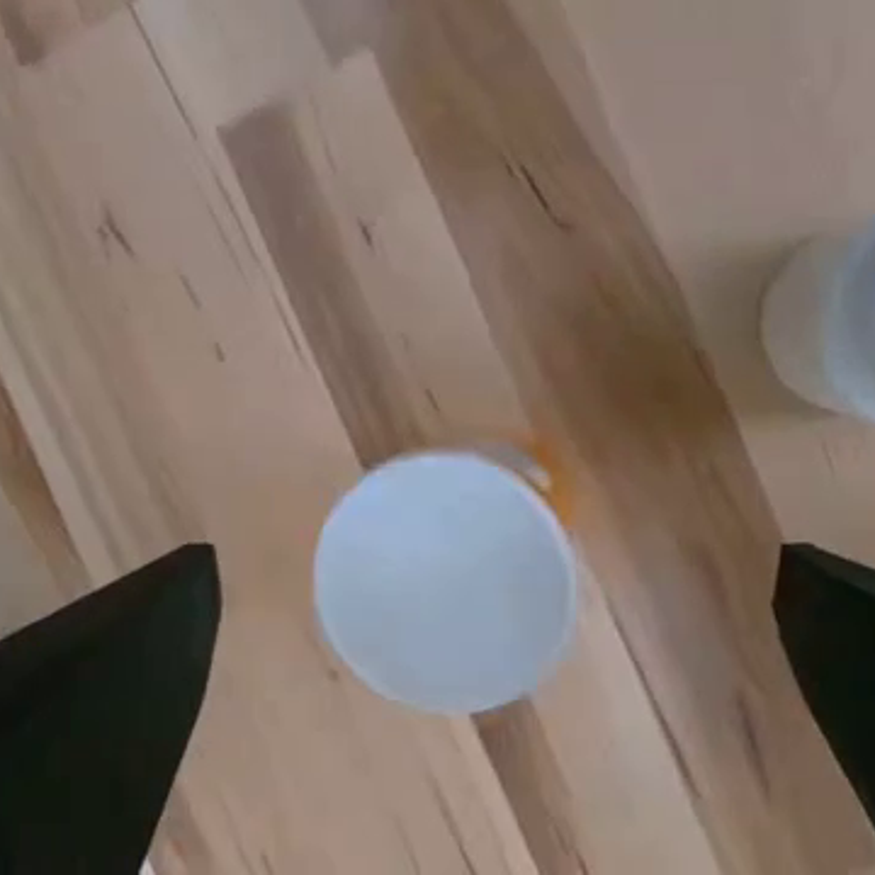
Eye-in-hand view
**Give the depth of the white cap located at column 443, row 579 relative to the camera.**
13.3 centimeters

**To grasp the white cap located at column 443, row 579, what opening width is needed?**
4.6 centimeters

